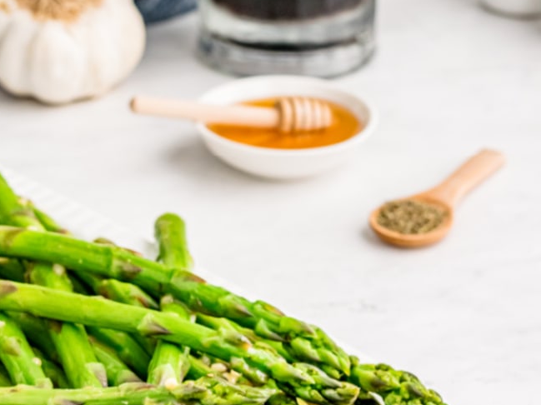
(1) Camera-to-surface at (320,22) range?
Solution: It's roughly 82.4 cm from the lens.
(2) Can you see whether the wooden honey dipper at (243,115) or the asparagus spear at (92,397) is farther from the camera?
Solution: That would be the wooden honey dipper.
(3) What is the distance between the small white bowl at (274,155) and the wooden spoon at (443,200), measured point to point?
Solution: The distance is about 6.4 cm.
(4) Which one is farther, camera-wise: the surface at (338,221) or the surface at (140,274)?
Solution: The surface at (338,221) is further.
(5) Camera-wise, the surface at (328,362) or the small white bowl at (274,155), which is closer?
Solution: The surface at (328,362) is closer.
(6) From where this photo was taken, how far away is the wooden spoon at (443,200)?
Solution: I'd estimate 74.1 cm.
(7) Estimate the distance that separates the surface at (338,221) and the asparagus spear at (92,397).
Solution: Estimated: 17.7 cm.
